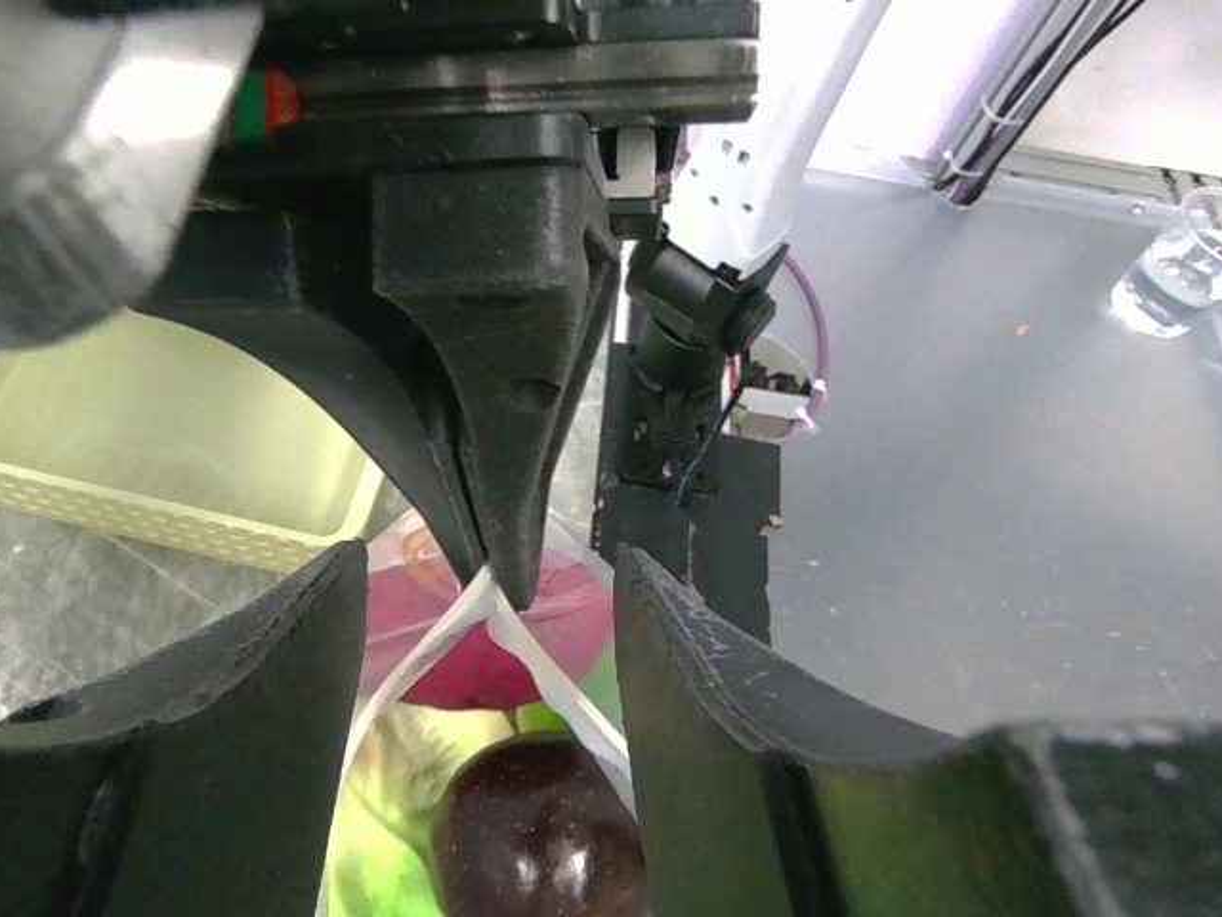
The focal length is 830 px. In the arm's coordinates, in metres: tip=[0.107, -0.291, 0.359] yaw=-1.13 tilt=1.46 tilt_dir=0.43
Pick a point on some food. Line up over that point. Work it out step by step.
Food: pixel (539, 851)
Spot straight below the gripper: (489, 560)
Gap right in the image ≈ 0.017 m
Gap up in the image ≈ -0.036 m
Image right, in the arm's axes = (cos(yaw), sin(yaw)) = (cos(-1.13), sin(-1.13)) = (0.427, -0.904)
Image up, in the arm's axes = (-sin(yaw), cos(yaw)) = (0.904, 0.427)
Move = gap right × image right + gap up × image up = 0.017 × (0.427, -0.904) + (-0.036) × (0.904, 0.427) = (-0.025, -0.031) m
New position = tip + move = (0.107, -0.291) + (-0.025, -0.031) = (0.082, -0.322) m
Distance to move = √((-0.025)² + (-0.031)²) = 0.040 m
Lined up before the move (within 0.02 m)? 0.040 ≥ 0.02, so no
